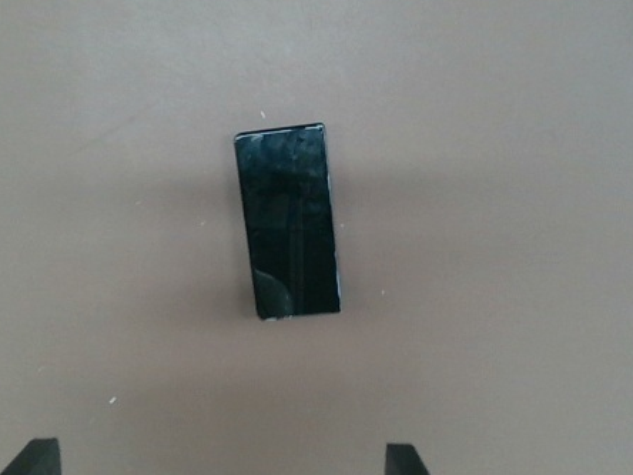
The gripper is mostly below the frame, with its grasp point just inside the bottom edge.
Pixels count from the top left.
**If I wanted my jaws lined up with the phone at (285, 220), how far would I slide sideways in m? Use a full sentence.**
With respect to the gripper tips, the lateral displacement of the phone at (285, 220) is 0.031 m to the right.

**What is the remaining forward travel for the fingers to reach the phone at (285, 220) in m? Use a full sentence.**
The remaining forward travel before the fingers are even with the phone at (285, 220) is 0.294 m.

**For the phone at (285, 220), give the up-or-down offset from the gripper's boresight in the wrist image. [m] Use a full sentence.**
The TCP, moving up or down in the tool frame to center on the phone at (285, 220), needs to go 0.054 m up.

